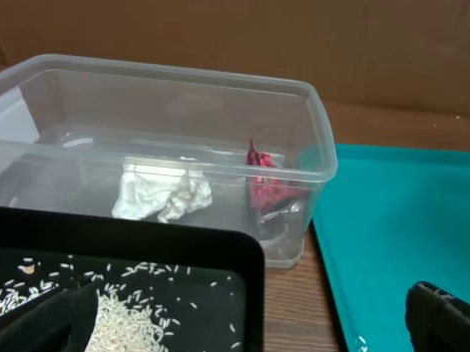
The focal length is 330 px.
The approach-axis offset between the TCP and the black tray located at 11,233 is 14.8cm.
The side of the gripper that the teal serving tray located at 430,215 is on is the right.
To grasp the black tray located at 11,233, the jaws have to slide left.
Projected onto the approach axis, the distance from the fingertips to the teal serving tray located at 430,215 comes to 24.4cm.
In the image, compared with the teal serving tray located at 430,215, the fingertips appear lower.
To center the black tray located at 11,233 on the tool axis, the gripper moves 20.1cm to the left and 8.5cm down.
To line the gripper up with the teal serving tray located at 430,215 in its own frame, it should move 20.3cm to the right and 12.7cm down.
